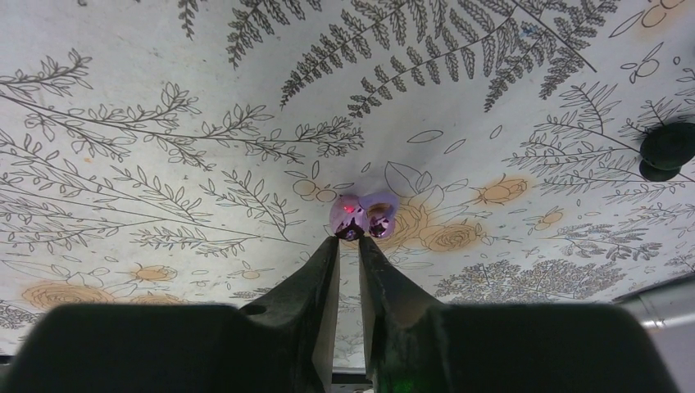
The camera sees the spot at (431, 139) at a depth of 126 millimeters.
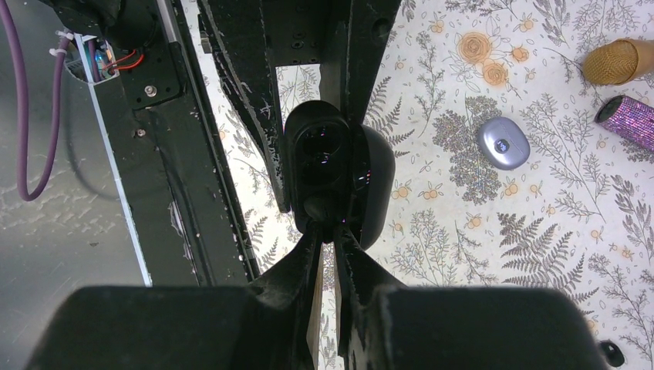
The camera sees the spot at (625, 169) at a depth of 392 millimeters.
